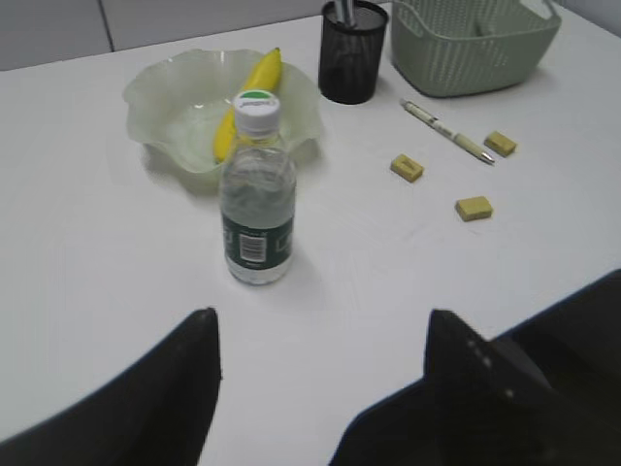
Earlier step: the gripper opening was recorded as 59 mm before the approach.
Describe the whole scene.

A white table holds a clear bottle with a white cap and a green label, with a pale bowl containing a yellow banana-shaped object behind it. Toward the back right are a black mesh cup, a grey-green basket, a pen-like object and three small yellowish blocks. Dark gripper parts show along the bottom and right edges.

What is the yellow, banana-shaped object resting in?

It is resting in a pale, wavy-edged bowl.

Which is nearest the camera out of point (384, 327) and the bottle at (255, 203)? Format: JSON

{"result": "bottle at (255, 203)"}

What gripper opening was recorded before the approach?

The recorded gripper opening was 59 mm.

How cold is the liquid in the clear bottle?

Can't tell from the photo.

